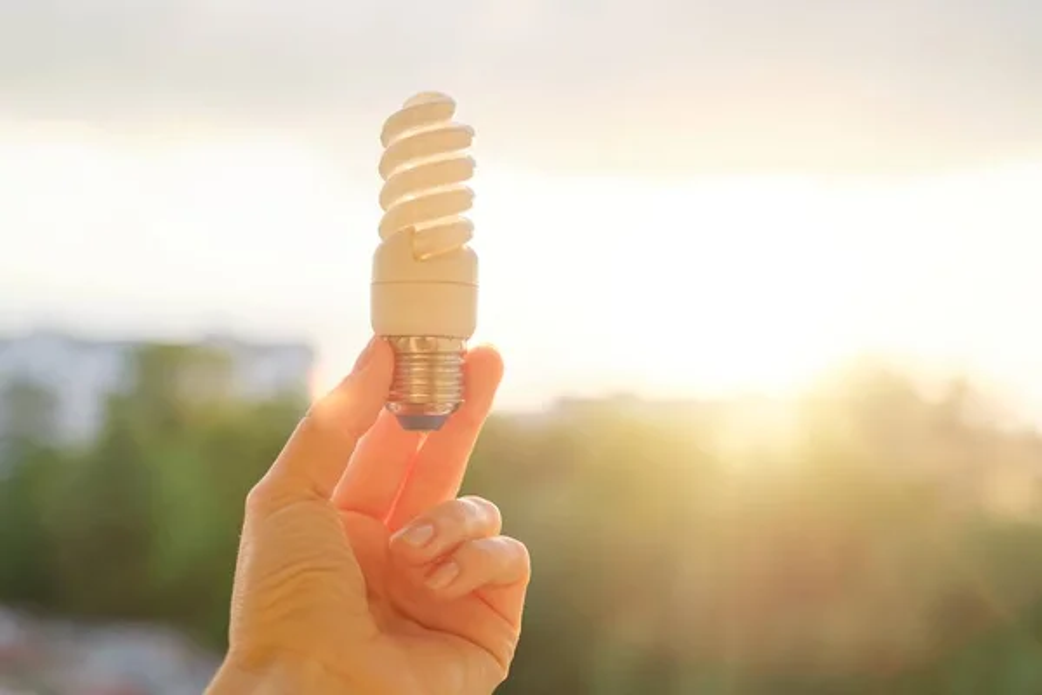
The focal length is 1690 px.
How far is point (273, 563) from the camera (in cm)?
54.1
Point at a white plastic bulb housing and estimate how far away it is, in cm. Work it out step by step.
Pixel: (426, 259)
Edges: (426, 92), (426, 430)
Span in pixels = 430 − 92 = 338 px
Actual span ≈ 10.2 cm
Depth = focal length × actual span / span in pixels = 1690 × 10.2 / 338 = 51.0 cm
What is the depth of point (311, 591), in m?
0.539
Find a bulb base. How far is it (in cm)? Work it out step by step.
Pixel: (426, 381)
Edges: (419, 431), (433, 336)
Span in pixels = √((433 − 419)² + (431 − 336)²) = 96 px
Actual span ≈ 2.9 cm
Depth = focal length × actual span / span in pixels = 1690 × 2.9 / 96 = 51.1 cm
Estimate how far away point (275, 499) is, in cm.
53.8
